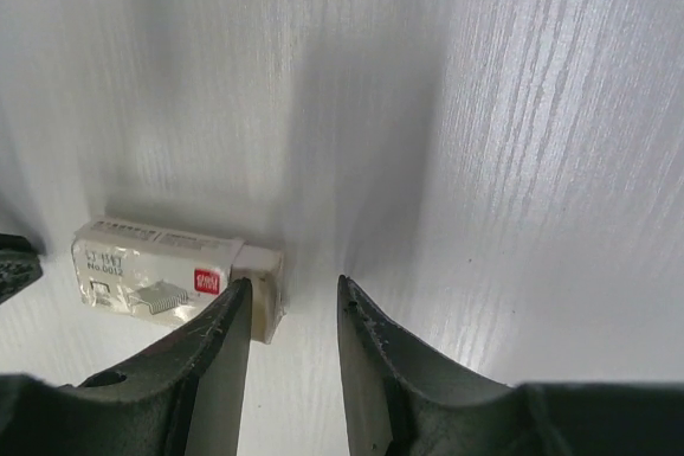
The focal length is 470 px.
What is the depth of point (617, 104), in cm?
11.0
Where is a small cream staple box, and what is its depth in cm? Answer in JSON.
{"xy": [159, 275], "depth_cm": 14.7}
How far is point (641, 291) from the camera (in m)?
0.132
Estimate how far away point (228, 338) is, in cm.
10.0
